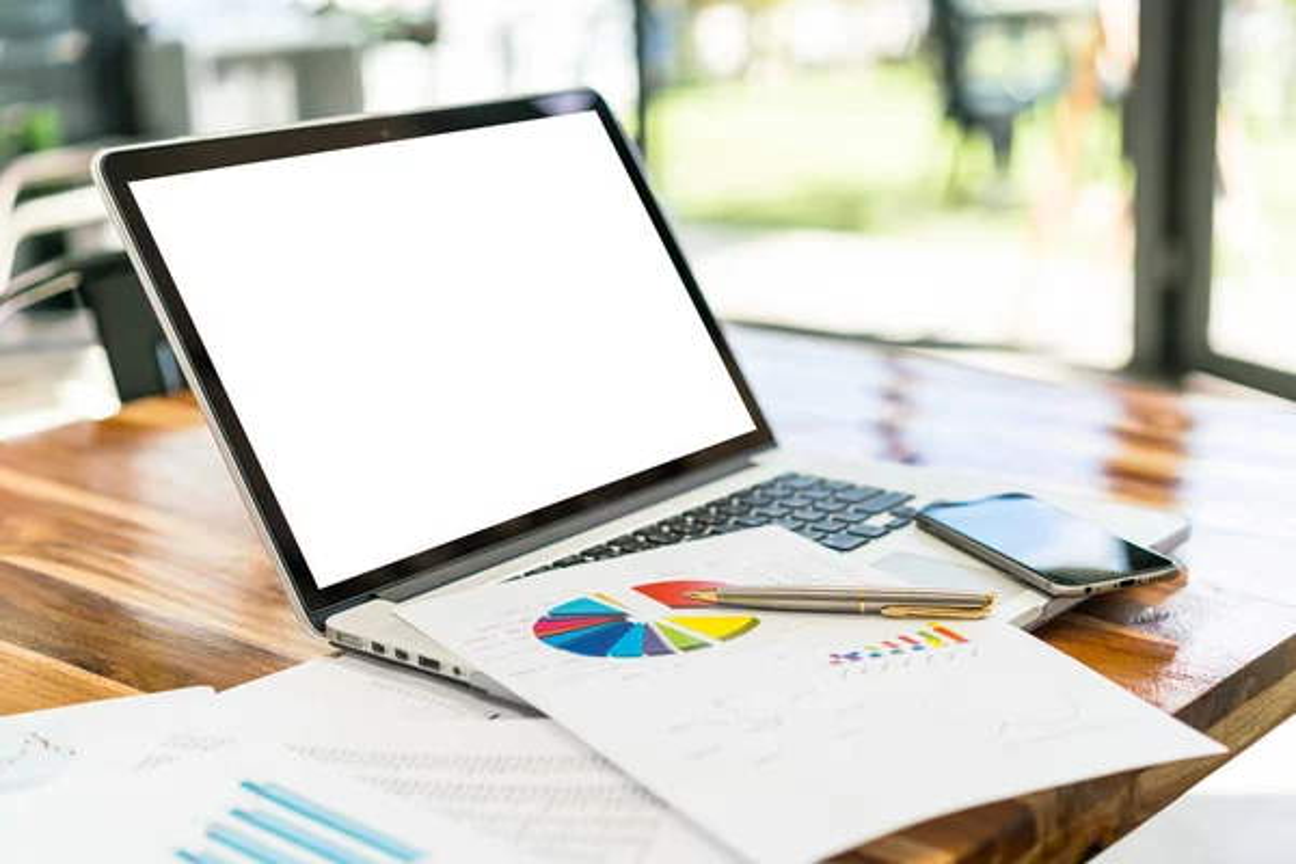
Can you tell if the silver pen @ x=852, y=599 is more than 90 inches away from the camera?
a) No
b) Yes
a
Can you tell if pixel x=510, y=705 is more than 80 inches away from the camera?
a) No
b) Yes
a
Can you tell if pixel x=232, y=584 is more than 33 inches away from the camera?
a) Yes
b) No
a
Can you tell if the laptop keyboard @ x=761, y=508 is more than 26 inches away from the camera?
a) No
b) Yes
b
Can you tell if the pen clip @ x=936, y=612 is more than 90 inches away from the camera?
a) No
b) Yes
a
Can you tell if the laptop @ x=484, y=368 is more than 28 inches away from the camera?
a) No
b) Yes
b
